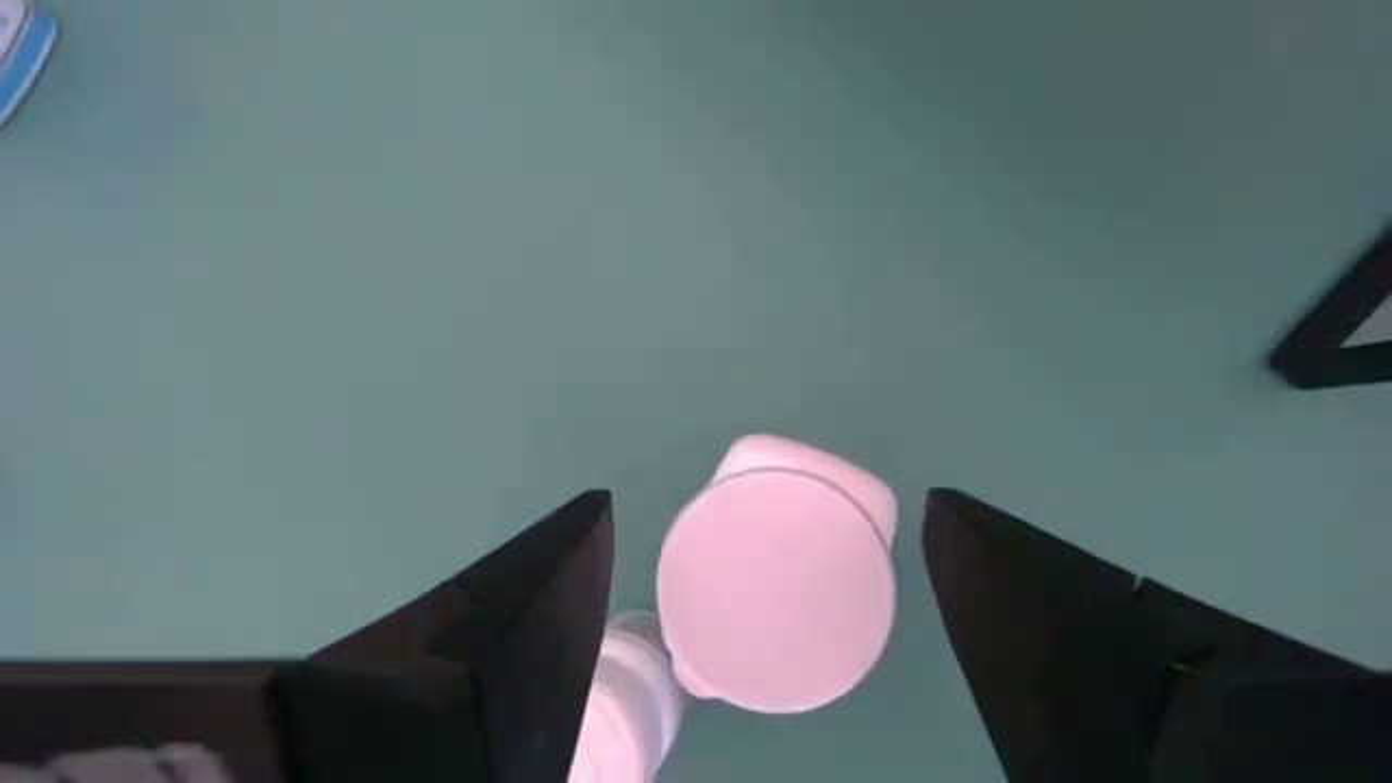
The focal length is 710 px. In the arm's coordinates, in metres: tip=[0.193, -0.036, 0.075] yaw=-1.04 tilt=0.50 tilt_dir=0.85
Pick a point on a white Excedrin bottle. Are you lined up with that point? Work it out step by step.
White Excedrin bottle: at (27, 51)
Spot straight below the gripper: (769, 513)
Error right in the image ≈ -0.272 m
Error up in the image ≈ 0.157 m
Image right, in the arm's axes = (cos(yaw), sin(yaw)) = (cos(-1.04), sin(-1.04)) = (0.506, -0.862)
Image up, in the arm's axes = (-sin(yaw), cos(yaw)) = (0.862, 0.506)
Move = error right × image right + error up × image up = -0.272 × (0.506, -0.862) + 0.157 × (0.862, 0.506) = (-0.002, 0.314) m
New position = tip + move = (0.193, -0.036) + (-0.002, 0.314) = (0.191, 0.278) m
Distance to move = √((-0.002)² + 0.314²) = 0.314 m
Lined up (within 0.02 m)? 0.314 ≥ 0.02, so no
